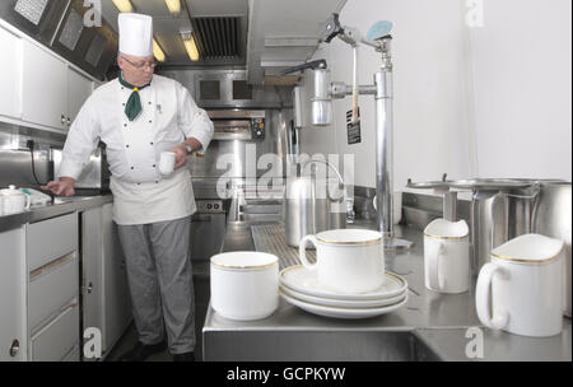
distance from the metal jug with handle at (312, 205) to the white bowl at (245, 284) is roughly 414 millimetres
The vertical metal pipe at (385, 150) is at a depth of 1090 millimetres.
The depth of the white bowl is 659 millimetres.
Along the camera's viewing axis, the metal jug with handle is 1047 millimetres out.
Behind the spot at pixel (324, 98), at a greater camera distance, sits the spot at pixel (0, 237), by 310 millimetres.
